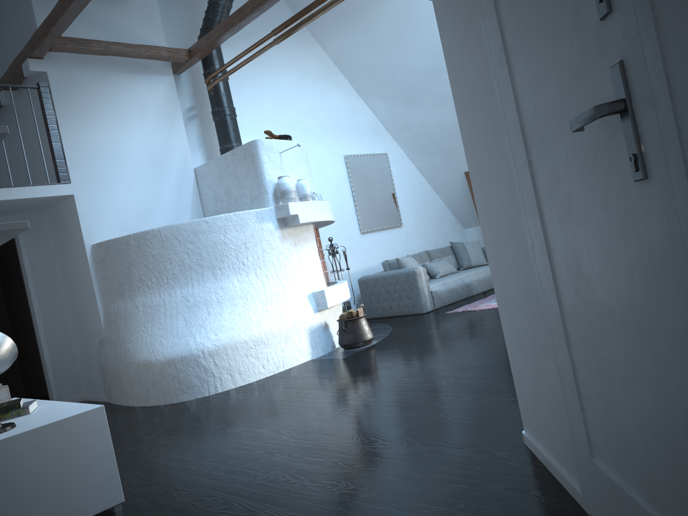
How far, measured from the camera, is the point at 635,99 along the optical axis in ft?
3.41

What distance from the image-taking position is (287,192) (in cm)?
601

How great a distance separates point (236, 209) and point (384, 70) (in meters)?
3.68

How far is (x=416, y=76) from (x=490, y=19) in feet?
23.3

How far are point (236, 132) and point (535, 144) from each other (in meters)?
5.78

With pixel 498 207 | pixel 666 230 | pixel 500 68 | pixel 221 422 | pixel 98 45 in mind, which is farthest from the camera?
pixel 98 45

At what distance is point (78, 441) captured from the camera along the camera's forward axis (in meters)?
2.74

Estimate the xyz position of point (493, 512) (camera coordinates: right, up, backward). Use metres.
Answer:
(0.51, -0.87, -2.03)

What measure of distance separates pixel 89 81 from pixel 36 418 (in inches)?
173

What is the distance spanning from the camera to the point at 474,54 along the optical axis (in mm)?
2091

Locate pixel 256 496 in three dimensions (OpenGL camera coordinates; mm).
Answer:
(-388, -1057, -2637)

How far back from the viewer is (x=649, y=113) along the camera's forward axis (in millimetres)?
1001

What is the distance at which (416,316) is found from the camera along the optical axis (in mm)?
7548

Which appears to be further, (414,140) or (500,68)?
(414,140)

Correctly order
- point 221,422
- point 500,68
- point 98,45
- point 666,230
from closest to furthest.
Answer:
point 666,230 → point 500,68 → point 221,422 → point 98,45

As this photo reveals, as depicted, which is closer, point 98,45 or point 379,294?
point 98,45

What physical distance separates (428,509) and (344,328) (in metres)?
3.96

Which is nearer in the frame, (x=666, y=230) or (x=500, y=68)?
(x=666, y=230)

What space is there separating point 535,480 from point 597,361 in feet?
2.90

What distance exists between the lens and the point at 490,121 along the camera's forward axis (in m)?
2.08

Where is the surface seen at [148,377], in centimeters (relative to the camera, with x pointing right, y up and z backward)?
(-176, -107, -534)

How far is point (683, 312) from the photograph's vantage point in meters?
1.03

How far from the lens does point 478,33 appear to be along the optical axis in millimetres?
1987
